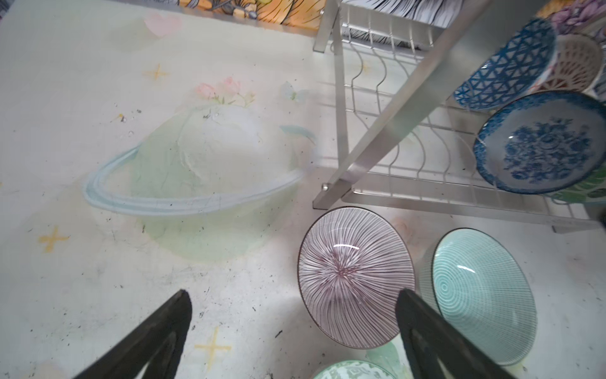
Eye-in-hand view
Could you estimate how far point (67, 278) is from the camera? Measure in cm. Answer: 20.1 centimeters.
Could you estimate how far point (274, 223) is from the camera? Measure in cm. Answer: 25.4 centimeters.
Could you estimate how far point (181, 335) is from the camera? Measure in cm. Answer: 8.5 centimeters.
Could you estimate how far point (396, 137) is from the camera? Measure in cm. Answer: 13.4 centimeters.
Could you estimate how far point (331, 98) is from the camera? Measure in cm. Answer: 33.8 centimeters.
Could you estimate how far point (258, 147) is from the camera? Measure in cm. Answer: 28.5 centimeters.
